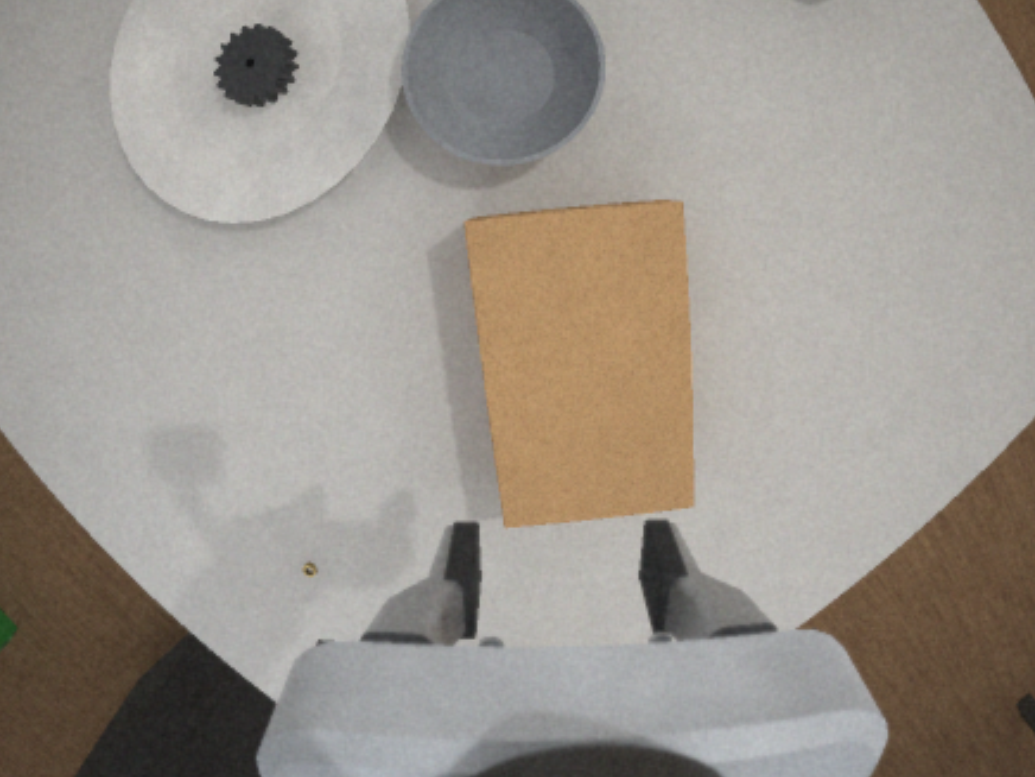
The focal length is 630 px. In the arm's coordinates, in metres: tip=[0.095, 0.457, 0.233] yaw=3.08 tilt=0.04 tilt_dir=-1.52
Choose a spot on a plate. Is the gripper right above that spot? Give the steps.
Plate: at (321, 20)
Spot straight below the gripper: (546, 380)
Error right in the picture ~ -0.132 m
Error up in the picture ~ 0.204 m
Picture right, in the arm's axes = (cos(yaw), sin(yaw)) = (cos(3.08), sin(3.08)) = (-0.998, 0.062)
Picture up, in the arm's axes = (-sin(yaw), cos(yaw)) = (-0.062, -0.998)
Move = error right * picture right + error up * picture up = -0.132 * (-0.998, 0.062) + 0.204 * (-0.062, -0.998) = (0.119, -0.212) m
New position = tip + move = (0.095, 0.457) + (0.119, -0.212) = (0.214, 0.245) m
Length of the move = sqrt(0.119**2 + (-0.212)**2) = 0.243 m
Lined up (within 0.02 m)? 0.243 >= 0.02, so no
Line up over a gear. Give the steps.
Gear: at (257, 65)
Spot straight below the gripper: (546, 380)
Error right in the picture ~ -0.164 m
Error up in the picture ~ 0.176 m
Picture right, in the arm's axes = (cos(yaw), sin(yaw)) = (cos(3.08), sin(3.08)) = (-0.998, 0.062)
Picture up, in the arm's axes = (-sin(yaw), cos(yaw)) = (-0.062, -0.998)
Move = error right * picture right + error up * picture up = -0.164 * (-0.998, 0.062) + 0.176 * (-0.062, -0.998) = (0.153, -0.186) m
New position = tip + move = (0.095, 0.457) + (0.153, -0.186) = (0.248, 0.271) m
Length of the move = sqrt(0.153**2 + (-0.186)**2) = 0.241 m
Lined up to begin with (within 0.02 m)? 0.241 >= 0.02, so no
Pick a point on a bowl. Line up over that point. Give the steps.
Bowl: at (504, 67)
Spot straight below the gripper: (546, 380)
Error right in the picture ~ -0.024 m
Error up in the picture ~ 0.169 m
Picture right, in the arm's axes = (cos(yaw), sin(yaw)) = (cos(3.08), sin(3.08)) = (-0.998, 0.062)
Picture up, in the arm's axes = (-sin(yaw), cos(yaw)) = (-0.062, -0.998)
Move = error right * picture right + error up * picture up = -0.024 * (-0.998, 0.062) + 0.169 * (-0.062, -0.998) = (0.013, -0.170) m
New position = tip + move = (0.095, 0.457) + (0.013, -0.170) = (0.108, 0.287) m
Length of the move = sqrt(0.013**2 + (-0.170)**2) = 0.170 m
Lined up to begin with (within 0.02 m)? 0.170 >= 0.02, so no
